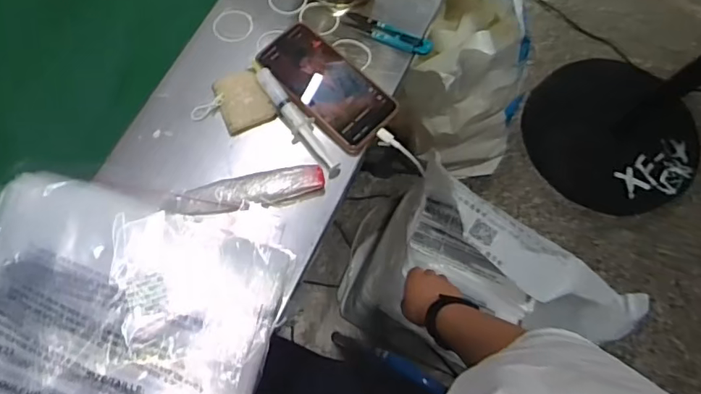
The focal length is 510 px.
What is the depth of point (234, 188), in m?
0.512
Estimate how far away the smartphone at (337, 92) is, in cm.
56.3
